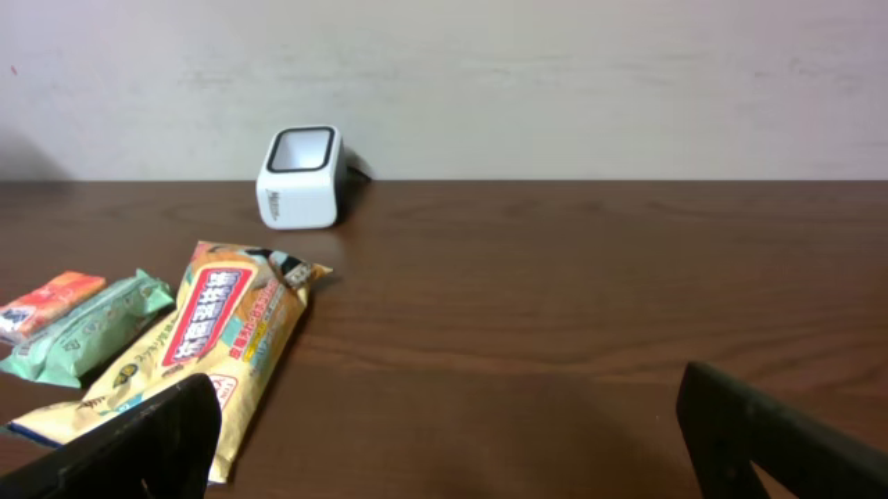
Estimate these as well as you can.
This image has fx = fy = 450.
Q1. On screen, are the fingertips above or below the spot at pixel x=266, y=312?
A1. Below.

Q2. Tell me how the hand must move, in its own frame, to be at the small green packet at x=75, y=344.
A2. 10.3 inches to the left, 4.9 inches down and 7.4 inches forward.

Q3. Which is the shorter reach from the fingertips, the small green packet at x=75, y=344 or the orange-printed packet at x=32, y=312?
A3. The small green packet.

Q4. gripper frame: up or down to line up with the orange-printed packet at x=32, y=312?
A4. Down.

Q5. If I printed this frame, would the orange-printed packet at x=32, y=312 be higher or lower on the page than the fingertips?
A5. Higher.

